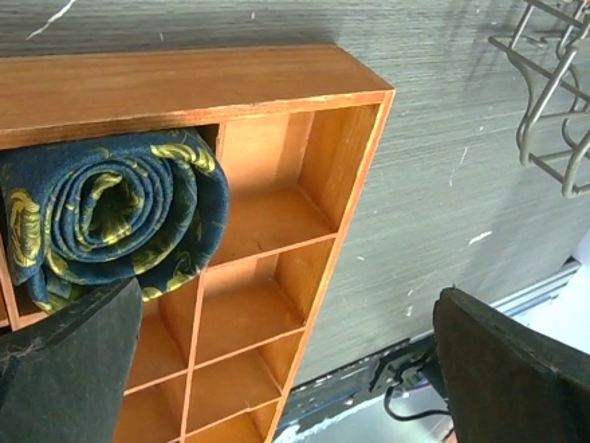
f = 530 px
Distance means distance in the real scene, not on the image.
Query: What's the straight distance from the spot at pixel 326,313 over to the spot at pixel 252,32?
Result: Around 28.0 centimeters, point to point.
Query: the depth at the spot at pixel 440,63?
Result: Roughly 32.5 centimeters from the viewpoint.
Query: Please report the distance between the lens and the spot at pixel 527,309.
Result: The spot at pixel 527,309 sits about 82.9 centimeters away.
